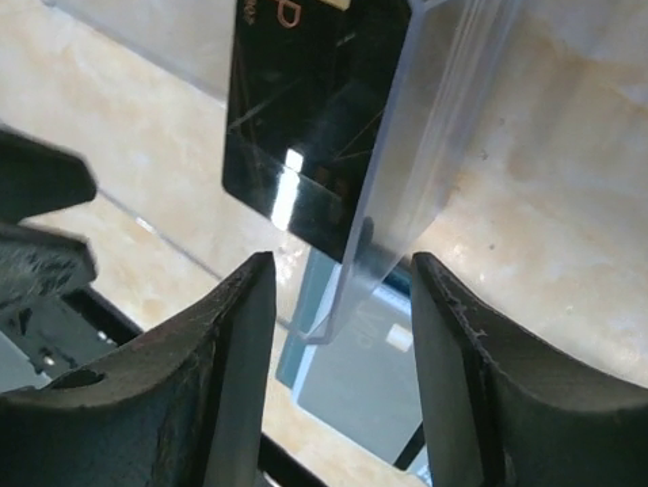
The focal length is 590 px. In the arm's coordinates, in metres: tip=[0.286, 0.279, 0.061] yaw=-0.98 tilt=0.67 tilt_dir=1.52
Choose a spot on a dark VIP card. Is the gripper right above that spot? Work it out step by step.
Dark VIP card: pixel (323, 8)
Going straight down, the gripper lands at: (356, 250)
Offset right in the picture: about -0.008 m
Offset up in the picture: about 0.061 m
Picture right, in the arm's axes = (cos(yaw), sin(yaw)) = (cos(-0.98), sin(-0.98)) = (0.557, -0.830)
Picture up, in the arm's axes = (-sin(yaw), cos(yaw)) = (0.830, 0.557)
Move = offset right * picture right + offset up * picture up = -0.008 * (0.557, -0.830) + 0.061 * (0.830, 0.557) = (0.046, 0.041) m
Goal = tip + move = (0.286, 0.279) + (0.046, 0.041) = (0.332, 0.320) m
Length of the move = sqrt(0.046^2 + 0.041^2) = 0.062 m
Lined up (within 0.02 m)? 0.062 >= 0.02, so no
